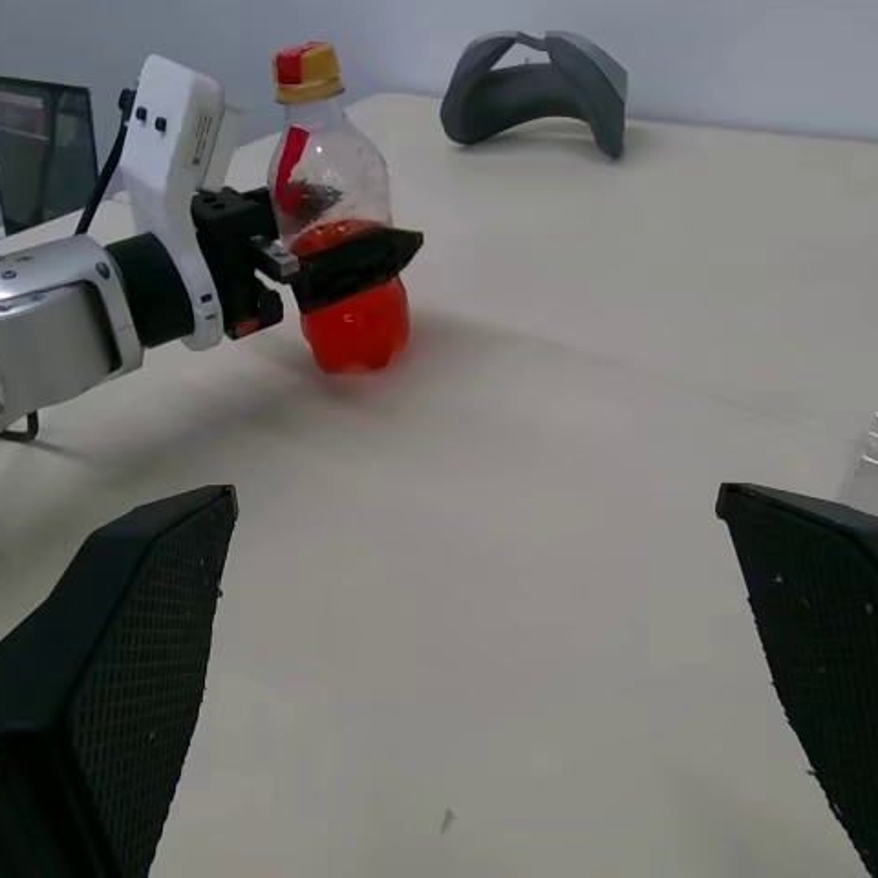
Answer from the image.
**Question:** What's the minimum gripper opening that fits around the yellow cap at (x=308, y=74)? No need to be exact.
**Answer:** 1 in wide.

